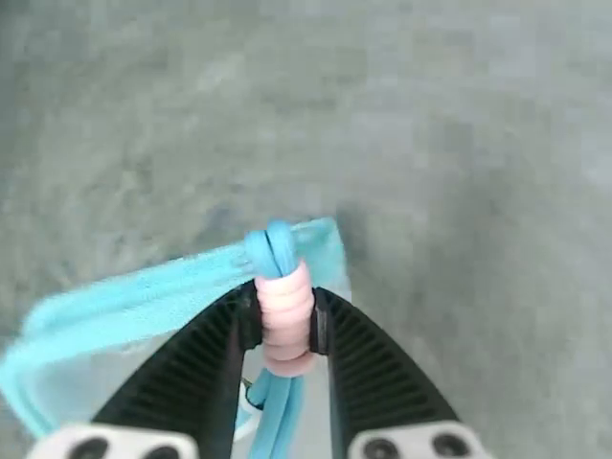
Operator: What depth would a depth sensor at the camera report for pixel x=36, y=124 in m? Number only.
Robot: 0.165
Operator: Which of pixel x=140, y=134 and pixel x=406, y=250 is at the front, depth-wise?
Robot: pixel x=140, y=134
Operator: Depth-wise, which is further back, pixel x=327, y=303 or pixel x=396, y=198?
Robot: pixel x=396, y=198
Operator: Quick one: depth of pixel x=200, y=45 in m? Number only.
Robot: 0.166
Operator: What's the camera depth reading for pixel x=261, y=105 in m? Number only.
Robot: 0.176
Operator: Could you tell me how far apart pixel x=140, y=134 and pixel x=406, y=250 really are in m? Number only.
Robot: 0.128
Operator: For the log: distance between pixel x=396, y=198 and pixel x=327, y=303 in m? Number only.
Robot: 0.085
